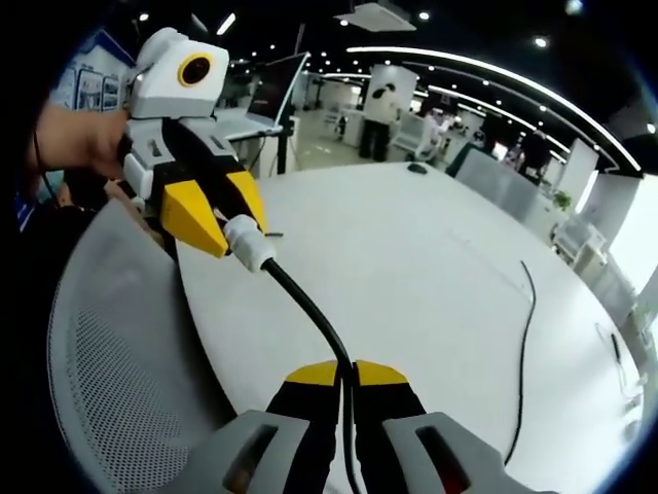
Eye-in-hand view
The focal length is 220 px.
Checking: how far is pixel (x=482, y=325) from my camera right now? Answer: 0.31 m
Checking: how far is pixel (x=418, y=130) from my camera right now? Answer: 2.48 m
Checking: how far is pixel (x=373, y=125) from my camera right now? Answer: 3.15 m
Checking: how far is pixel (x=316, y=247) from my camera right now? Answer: 0.39 m
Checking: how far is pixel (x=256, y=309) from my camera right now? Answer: 0.28 m
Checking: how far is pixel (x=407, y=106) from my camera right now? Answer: 4.12 m
